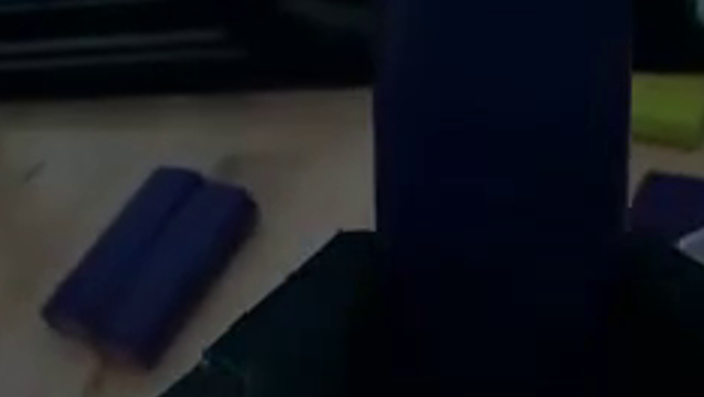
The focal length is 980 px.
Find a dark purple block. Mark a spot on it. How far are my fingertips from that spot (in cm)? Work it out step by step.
Where the fingertips would meet: pixel (494, 267), depth ~ 10.9 cm
Dark purple block: pixel (100, 278), depth ~ 34.9 cm
Ahead = object depth - fingertip depth = 34.9 - 10.9 = 24.0 cm
Right of the fingertips ~ -11.8 cm
Down from the fingertips ~ 4.5 cm
Total distance = sqrt(ahead**2 + right**2 + down**2) = sqrt(24.0**2 + (-11.8)**2 + 4.5**2) = 27.1 cm
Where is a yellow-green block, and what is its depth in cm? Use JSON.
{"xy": [675, 100], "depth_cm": 35.4}
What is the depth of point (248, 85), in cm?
44.5
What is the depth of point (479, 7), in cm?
9.3
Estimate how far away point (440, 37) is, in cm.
9.3
